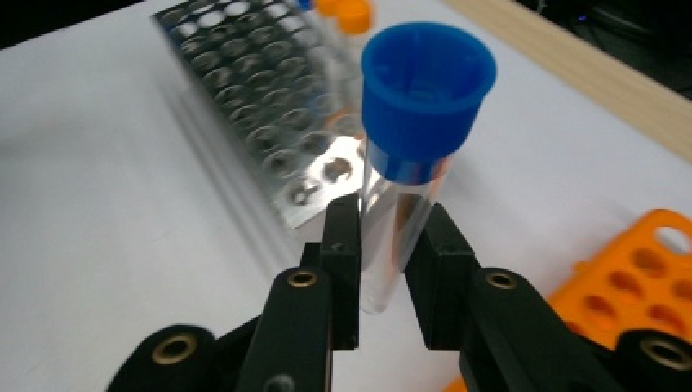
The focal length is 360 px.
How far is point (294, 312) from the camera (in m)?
0.060
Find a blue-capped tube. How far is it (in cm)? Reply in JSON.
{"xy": [426, 62], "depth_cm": 5.3}
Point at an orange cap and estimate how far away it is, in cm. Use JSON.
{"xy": [354, 25], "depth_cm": 19.0}
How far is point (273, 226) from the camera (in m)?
0.270
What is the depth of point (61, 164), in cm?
31.1
